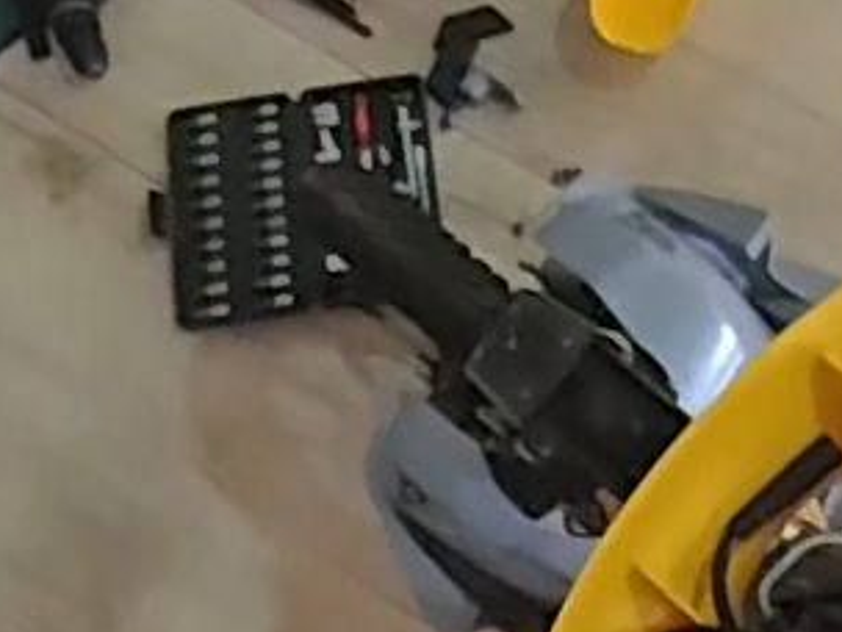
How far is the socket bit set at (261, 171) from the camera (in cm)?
147.0
